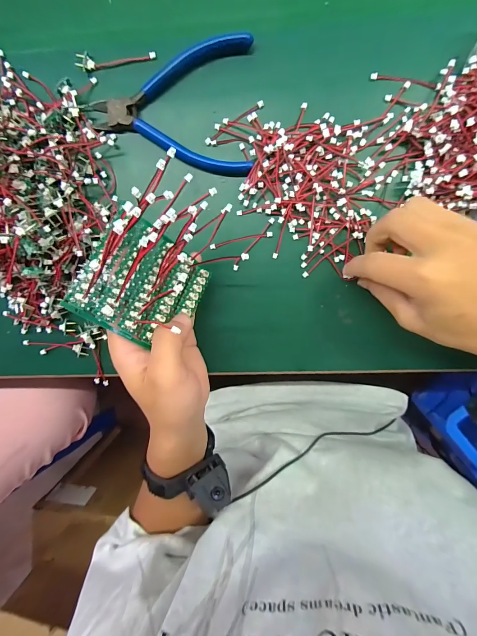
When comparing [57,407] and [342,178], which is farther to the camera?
[57,407]

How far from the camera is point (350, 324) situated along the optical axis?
28.2cm

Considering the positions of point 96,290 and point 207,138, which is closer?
point 96,290

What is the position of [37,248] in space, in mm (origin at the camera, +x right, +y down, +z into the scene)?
(-170, -59, 255)

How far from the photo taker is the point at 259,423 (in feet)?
1.41

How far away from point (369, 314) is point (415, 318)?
0.06m

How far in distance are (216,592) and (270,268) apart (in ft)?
0.89

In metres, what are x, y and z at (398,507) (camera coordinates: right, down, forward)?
(0.152, 0.180, 0.287)

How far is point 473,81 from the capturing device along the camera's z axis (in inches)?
9.28

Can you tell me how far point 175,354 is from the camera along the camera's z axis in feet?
0.68

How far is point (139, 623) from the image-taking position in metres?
0.23

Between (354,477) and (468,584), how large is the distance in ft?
0.39

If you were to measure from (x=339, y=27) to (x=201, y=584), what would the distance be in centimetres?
49.1

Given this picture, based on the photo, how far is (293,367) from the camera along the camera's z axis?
0.29 metres

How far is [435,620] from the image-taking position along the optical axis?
21.0 cm

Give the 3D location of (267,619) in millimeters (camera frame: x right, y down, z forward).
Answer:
(21, 217, 217)

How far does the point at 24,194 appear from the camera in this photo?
252mm

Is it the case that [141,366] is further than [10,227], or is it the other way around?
[10,227]

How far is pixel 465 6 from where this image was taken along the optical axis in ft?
0.81

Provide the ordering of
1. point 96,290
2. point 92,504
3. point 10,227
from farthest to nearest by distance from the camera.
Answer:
1. point 92,504
2. point 10,227
3. point 96,290

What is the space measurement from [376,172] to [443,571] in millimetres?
324

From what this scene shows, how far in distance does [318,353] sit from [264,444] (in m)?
0.19

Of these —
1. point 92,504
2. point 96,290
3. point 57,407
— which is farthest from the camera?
point 92,504
